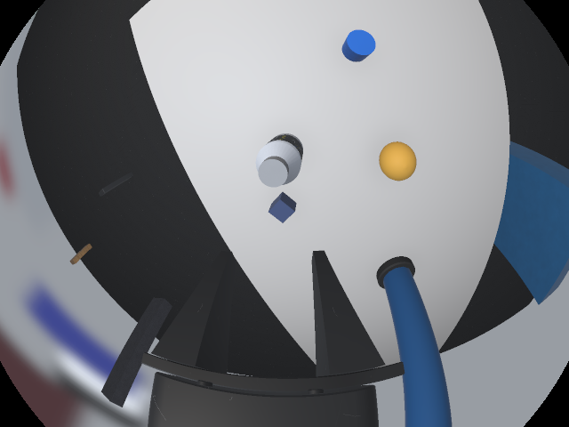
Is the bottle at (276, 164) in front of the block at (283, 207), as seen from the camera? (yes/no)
Yes

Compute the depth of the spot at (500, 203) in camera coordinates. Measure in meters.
It's 0.262 m away.

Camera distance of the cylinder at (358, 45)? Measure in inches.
About 6.6 in from the camera.

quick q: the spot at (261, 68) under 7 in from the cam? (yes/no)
No

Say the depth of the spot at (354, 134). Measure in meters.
Roughly 0.265 m from the viewpoint.

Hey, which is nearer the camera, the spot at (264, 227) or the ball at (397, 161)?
The ball at (397, 161) is closer.

